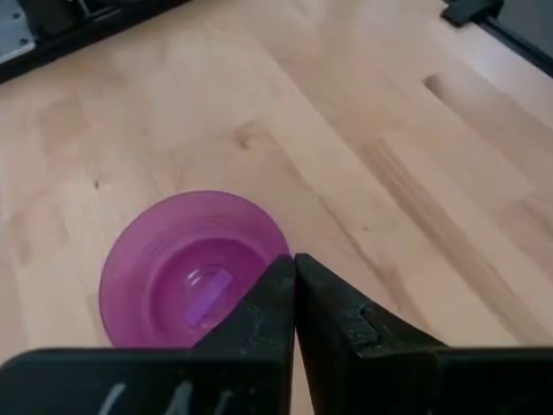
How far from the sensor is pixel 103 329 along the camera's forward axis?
0.255m

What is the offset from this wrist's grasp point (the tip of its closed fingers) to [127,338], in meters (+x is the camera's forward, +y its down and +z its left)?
(0.127, 0.065, 0.103)

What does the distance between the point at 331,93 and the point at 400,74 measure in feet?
0.219

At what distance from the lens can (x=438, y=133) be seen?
311 millimetres

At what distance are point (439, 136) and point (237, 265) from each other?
194mm

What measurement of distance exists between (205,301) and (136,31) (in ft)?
1.089

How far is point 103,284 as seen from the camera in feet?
0.846

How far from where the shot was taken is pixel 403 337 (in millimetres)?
62

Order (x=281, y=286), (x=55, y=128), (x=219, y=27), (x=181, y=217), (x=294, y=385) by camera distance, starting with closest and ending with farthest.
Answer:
(x=281, y=286) < (x=294, y=385) < (x=181, y=217) < (x=55, y=128) < (x=219, y=27)

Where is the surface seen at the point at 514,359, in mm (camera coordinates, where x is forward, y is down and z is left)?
(35, 14, -22)

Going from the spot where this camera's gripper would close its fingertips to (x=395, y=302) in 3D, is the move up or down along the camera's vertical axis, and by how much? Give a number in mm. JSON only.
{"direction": "down", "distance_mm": 42}

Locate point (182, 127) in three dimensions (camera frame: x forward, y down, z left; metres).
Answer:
(0.341, -0.074, 0.087)

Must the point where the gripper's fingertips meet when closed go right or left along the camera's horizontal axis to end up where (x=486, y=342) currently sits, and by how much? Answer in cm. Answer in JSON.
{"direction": "right", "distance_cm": 12.2}

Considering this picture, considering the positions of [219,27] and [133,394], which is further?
[219,27]

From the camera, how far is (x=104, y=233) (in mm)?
293

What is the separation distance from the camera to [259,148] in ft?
1.055

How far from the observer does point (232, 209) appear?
0.285 m

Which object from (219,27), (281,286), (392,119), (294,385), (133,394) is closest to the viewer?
(133,394)

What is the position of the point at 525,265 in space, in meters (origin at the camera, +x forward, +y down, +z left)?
(0.250, 0.038, -0.165)

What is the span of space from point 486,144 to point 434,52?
0.114m

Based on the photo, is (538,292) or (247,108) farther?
(247,108)

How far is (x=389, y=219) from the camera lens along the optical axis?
276 mm

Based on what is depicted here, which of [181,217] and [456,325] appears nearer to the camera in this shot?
[456,325]

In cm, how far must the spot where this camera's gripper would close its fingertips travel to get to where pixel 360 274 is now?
15.9

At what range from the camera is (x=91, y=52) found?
1.339 feet

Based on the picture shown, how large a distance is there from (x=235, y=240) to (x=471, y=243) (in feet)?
0.540

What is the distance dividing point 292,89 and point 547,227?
23.2cm
